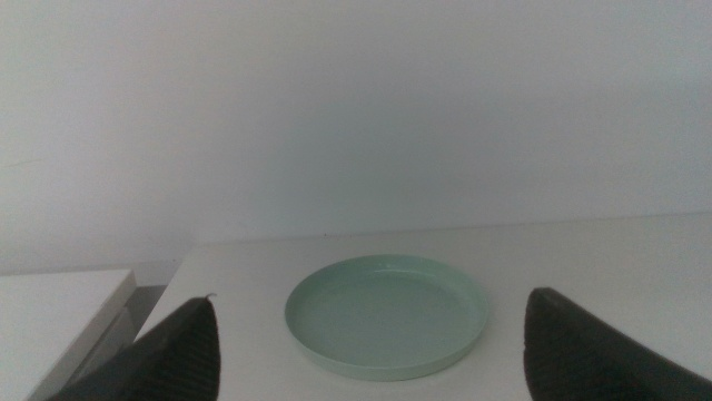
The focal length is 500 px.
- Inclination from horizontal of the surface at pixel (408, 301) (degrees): 1
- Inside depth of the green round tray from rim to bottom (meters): 0.014
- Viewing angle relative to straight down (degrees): 70
